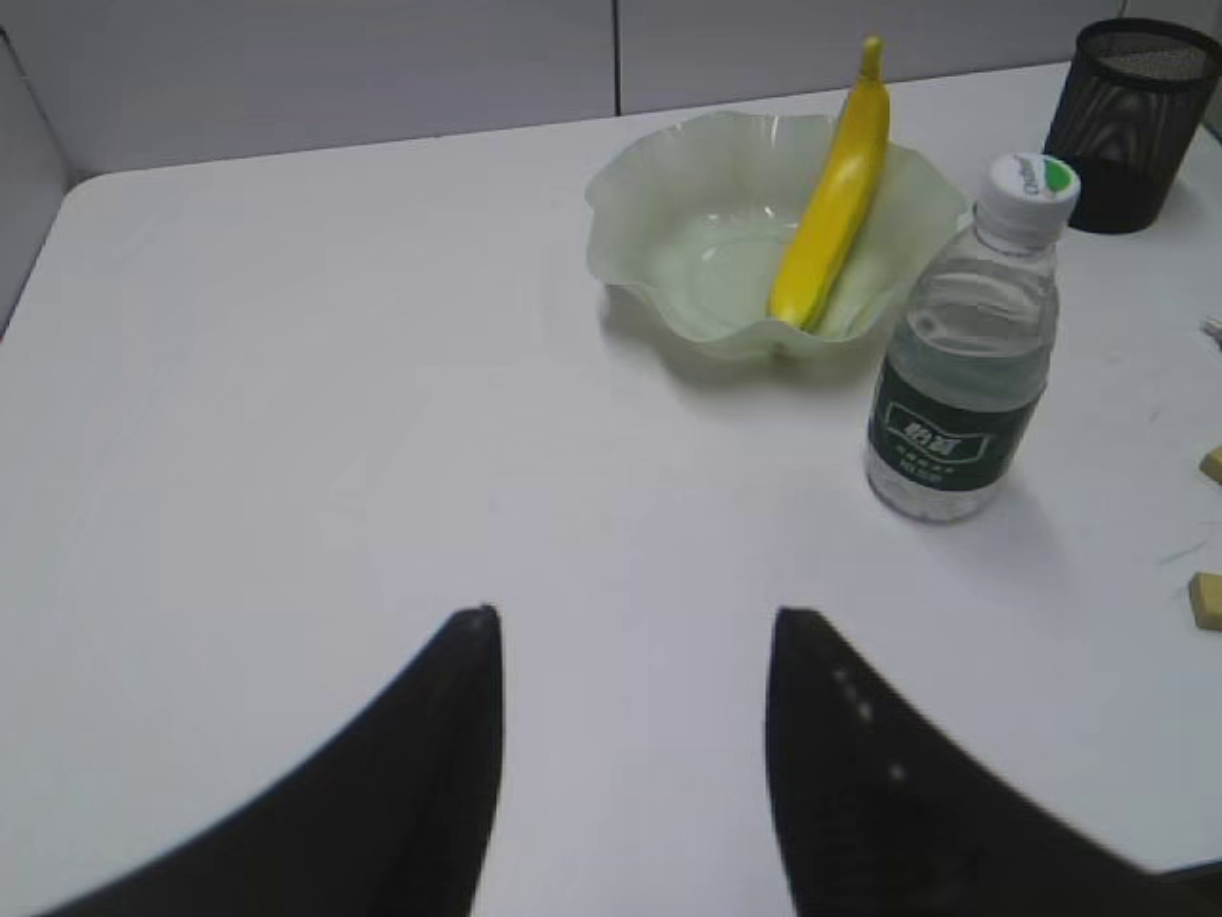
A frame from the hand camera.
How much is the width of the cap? Around 3.0 cm across.
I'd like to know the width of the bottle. 5.9 cm, roughly.
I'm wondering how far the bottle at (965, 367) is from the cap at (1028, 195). approx 7.2 cm
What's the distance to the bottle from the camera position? I'd say 37.0 cm.
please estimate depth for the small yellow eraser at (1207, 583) 39.7 cm.
